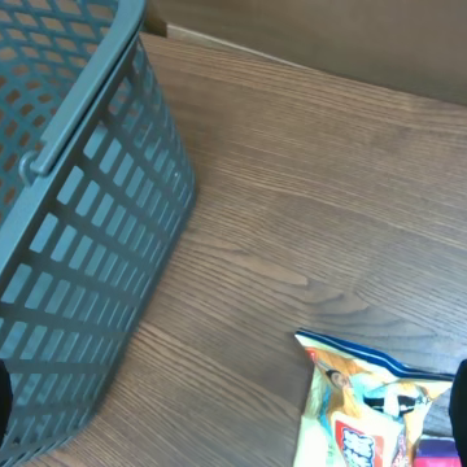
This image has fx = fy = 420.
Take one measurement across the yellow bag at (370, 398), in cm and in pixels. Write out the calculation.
True span: about 11.5 cm
Opposite edges: (308, 398), (434, 399)
Span in the image = sqrt((434 - 308)^2 + (399 - 398)^2) = 126 px
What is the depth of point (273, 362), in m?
0.434
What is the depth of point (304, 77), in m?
0.546
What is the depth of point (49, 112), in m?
0.534
